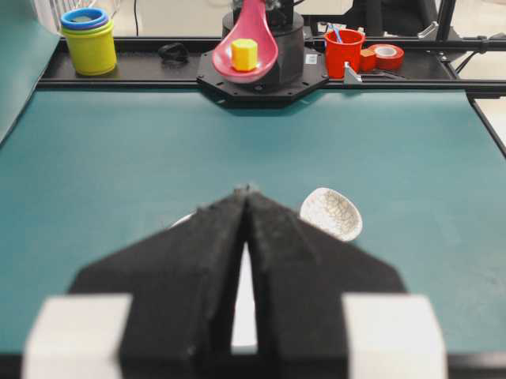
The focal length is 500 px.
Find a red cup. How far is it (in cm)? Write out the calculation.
Pixel: (346, 51)
Edges: (326, 54), (360, 54)
Span in the image = 360 - 326 = 34 px
Actual span ≈ 5.2 cm
Depth = focal length · actual span / span in the image = 500 · 5.2 / 34 = 76.5 cm
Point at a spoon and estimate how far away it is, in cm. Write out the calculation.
Pixel: (251, 27)
Edges: (230, 81), (266, 19)
Span in the image = √((266 - 230)² + (81 - 19)²) = 72 px
Actual span ≈ 9.6 cm
Depth = focal length · actual span / span in the image = 500 · 9.6 / 72 = 66.7 cm
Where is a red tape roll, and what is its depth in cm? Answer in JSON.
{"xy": [389, 55], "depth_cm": 81.9}
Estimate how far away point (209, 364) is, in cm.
6.3
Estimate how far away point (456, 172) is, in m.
0.594
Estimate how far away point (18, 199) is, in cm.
56.4
